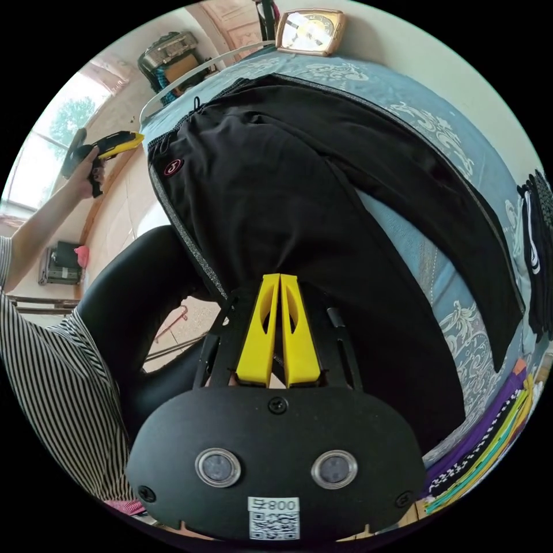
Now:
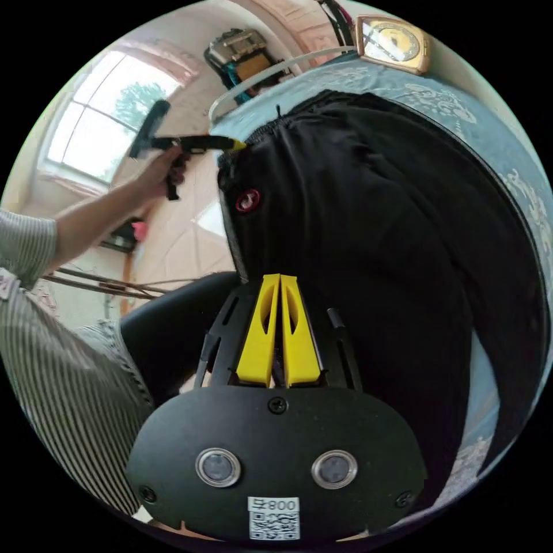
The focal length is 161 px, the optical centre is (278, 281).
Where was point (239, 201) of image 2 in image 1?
[166, 169]
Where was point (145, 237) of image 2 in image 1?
[88, 262]
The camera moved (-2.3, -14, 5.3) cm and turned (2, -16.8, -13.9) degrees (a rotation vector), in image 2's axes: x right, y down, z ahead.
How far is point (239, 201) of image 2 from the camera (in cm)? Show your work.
Same point in image 1: (166, 169)
Lens distortion: too large to triangulate
Depth ≈ 24.8 cm
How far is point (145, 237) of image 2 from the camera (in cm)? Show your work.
Same point in image 1: (88, 262)
Lens distortion: too large to triangulate
Depth ≈ 244.5 cm
